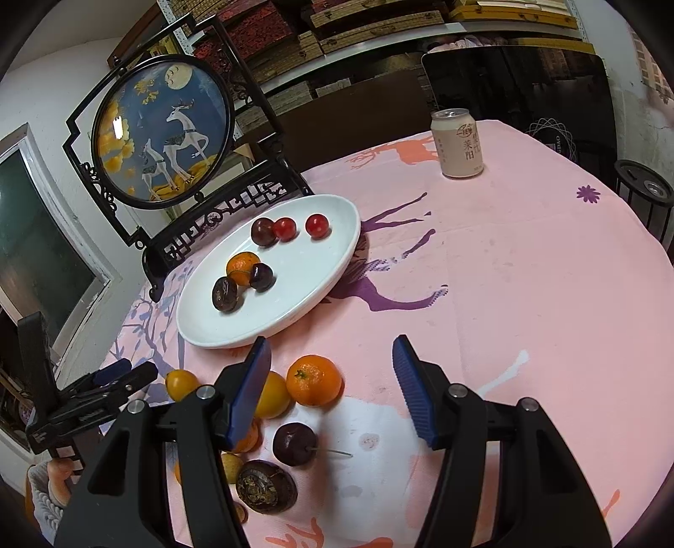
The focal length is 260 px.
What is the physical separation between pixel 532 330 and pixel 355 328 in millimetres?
138

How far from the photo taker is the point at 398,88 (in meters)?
0.820

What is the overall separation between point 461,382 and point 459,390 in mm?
82

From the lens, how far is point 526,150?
28.7 centimetres

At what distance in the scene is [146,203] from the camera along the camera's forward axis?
39.5cm

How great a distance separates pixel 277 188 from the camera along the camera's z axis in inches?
18.90

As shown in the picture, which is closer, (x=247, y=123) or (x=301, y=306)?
(x=301, y=306)

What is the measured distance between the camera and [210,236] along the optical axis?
1.743ft

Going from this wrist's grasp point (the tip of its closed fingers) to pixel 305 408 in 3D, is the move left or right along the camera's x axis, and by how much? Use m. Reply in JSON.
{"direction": "left", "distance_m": 0.022}

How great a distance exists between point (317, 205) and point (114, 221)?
0.438 m

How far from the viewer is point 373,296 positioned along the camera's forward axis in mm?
226

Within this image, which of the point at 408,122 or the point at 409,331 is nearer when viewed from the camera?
the point at 409,331

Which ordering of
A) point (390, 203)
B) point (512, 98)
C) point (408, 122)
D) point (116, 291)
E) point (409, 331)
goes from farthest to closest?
point (512, 98) → point (116, 291) → point (408, 122) → point (390, 203) → point (409, 331)

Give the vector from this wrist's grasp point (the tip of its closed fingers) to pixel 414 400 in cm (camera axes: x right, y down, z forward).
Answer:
(2.9, 1.0, -4.4)

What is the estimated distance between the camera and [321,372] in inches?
6.43

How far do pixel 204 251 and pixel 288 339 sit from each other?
35.2 cm

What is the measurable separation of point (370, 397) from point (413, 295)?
90 millimetres

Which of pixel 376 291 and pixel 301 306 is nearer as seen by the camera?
pixel 301 306

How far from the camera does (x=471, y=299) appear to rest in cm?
17.9

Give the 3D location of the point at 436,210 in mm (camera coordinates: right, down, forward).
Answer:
(116, -73, 273)

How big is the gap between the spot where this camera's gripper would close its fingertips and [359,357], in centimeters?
6.6

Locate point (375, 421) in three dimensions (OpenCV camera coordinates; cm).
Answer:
(2.7, 9.4, 14.6)

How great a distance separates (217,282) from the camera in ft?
0.921

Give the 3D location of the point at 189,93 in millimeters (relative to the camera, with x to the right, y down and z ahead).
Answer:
(-258, -324, 325)

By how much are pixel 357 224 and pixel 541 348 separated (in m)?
0.198

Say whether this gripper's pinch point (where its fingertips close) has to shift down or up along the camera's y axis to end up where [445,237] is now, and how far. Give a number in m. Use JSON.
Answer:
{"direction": "up", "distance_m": 0.073}

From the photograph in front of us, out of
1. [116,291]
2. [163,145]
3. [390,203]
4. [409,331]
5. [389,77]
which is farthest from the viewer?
[116,291]
